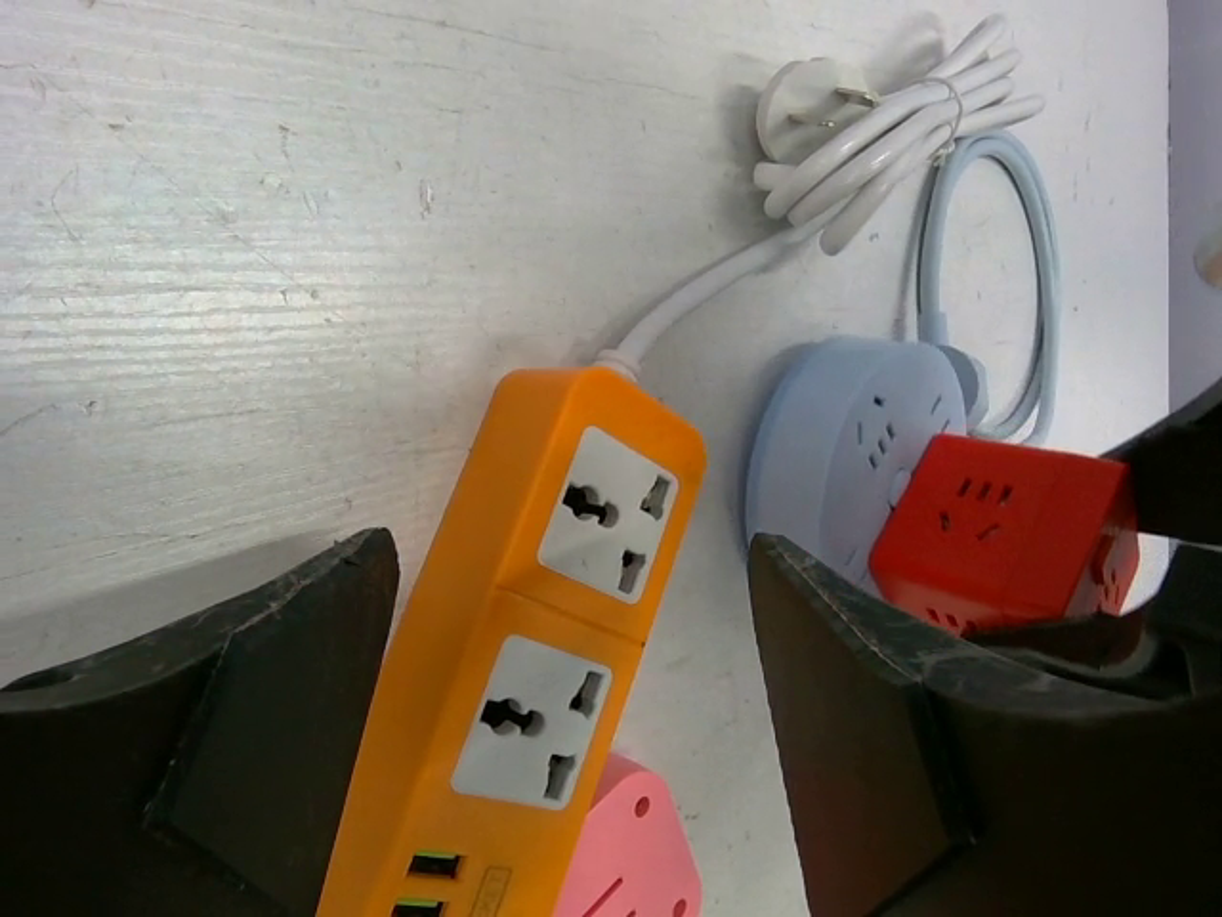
Can u tell how long the red cube adapter at (1003, 535) is
(Unit: centimeters) Answer in JSON.

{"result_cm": 8}

